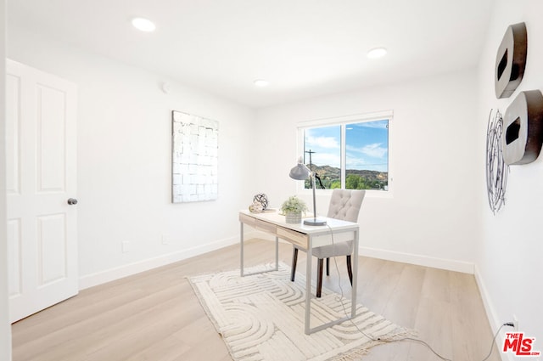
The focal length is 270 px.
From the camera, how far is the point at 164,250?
3393mm

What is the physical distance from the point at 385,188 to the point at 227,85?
8.64ft

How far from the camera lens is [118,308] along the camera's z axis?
2232 millimetres

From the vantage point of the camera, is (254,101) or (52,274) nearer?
(52,274)

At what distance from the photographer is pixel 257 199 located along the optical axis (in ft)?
9.50

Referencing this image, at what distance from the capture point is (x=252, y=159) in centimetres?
492

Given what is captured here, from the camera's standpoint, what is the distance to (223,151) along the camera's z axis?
168 inches

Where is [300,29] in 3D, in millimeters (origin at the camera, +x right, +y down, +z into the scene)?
(253, -1305, 2295)

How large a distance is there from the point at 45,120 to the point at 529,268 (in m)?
3.36

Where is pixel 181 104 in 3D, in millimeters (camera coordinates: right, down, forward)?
(-1214, -1035, 3602)

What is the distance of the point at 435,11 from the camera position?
6.72 ft

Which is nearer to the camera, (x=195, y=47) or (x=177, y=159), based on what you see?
(x=195, y=47)

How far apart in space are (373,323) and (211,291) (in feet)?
4.76

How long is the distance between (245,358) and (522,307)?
149 cm

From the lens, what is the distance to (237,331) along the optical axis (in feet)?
6.21

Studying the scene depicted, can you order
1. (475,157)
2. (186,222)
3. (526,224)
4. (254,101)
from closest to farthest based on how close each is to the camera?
1. (526,224)
2. (475,157)
3. (186,222)
4. (254,101)

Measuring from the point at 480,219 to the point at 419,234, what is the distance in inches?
29.6

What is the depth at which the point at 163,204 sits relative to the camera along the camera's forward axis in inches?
133

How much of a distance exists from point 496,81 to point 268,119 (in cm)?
347

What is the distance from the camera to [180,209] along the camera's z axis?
3.60 meters

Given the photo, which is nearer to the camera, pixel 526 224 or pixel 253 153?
pixel 526 224

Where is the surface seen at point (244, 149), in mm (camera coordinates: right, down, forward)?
(-478, -546, 4746)

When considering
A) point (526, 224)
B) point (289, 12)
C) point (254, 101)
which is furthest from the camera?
point (254, 101)
